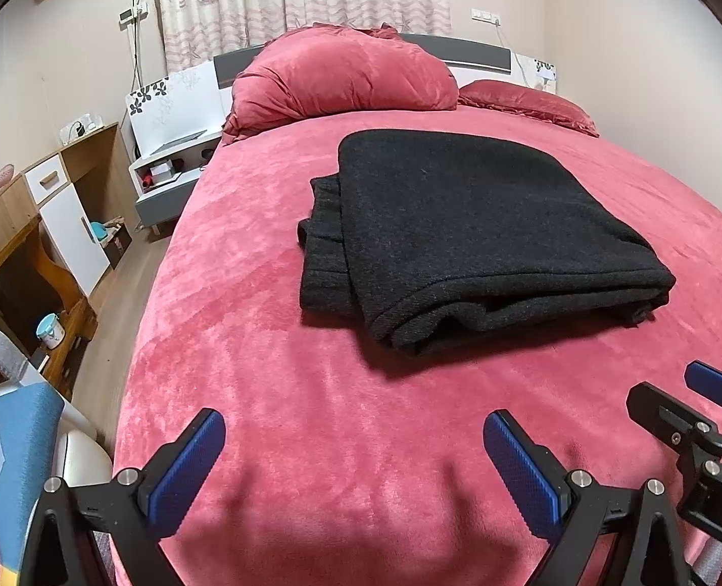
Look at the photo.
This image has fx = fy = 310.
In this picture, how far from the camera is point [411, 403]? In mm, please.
Approximately 184mm.
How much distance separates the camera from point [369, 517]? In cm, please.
Approximately 13.2cm.
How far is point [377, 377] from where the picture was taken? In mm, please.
Approximately 201mm.
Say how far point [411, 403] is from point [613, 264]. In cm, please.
Approximately 19.5cm.
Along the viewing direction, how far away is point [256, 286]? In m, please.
Approximately 0.283m.
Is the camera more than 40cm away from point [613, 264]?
No.
